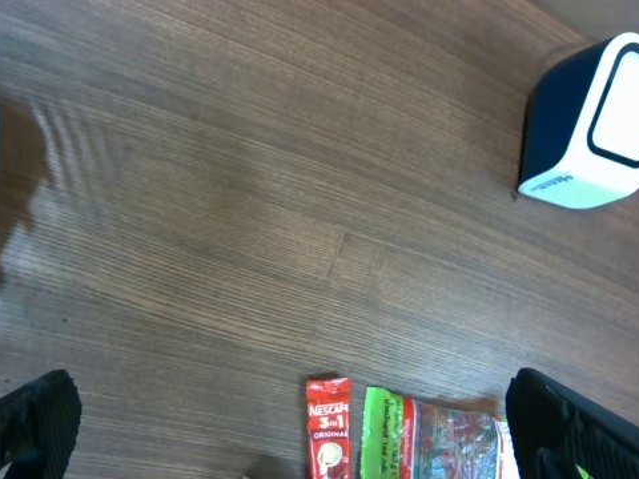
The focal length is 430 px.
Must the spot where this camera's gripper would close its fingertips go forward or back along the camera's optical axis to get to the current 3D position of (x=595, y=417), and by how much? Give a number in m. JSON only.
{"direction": "back", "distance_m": 0.022}

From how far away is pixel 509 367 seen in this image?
0.378 metres

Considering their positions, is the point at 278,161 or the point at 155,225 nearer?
the point at 155,225

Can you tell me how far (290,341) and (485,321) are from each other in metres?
0.173

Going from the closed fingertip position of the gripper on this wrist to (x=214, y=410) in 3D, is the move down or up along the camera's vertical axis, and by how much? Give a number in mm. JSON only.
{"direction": "down", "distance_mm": 82}

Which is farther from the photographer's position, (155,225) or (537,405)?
(155,225)

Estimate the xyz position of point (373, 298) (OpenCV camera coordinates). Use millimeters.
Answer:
(41, 46, 338)

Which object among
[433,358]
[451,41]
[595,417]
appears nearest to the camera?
[595,417]

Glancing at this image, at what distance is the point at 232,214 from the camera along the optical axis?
30.5 centimetres

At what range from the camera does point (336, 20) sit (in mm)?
352

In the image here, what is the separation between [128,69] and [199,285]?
156 millimetres

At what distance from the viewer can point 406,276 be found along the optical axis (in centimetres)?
35.1

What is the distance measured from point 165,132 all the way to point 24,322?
15.1 cm

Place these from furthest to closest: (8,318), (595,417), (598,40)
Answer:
1. (598,40)
2. (8,318)
3. (595,417)

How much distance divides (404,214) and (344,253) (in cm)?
6.3

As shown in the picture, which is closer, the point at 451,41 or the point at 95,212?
the point at 95,212

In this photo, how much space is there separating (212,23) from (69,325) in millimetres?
233

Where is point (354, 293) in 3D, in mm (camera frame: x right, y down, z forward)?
(27, 41, 333)

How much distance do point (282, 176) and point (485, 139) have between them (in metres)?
0.194

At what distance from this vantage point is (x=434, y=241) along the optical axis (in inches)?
14.29

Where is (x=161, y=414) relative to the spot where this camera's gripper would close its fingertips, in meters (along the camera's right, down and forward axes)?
(-0.097, 0.080, 0.181)

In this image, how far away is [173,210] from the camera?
0.954 ft

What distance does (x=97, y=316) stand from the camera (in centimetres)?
26.8

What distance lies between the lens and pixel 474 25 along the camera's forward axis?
0.402m

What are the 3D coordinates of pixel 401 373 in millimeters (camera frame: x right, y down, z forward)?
(63, 104, 340)

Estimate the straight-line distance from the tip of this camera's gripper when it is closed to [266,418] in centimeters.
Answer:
22.6

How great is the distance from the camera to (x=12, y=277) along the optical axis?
253 mm
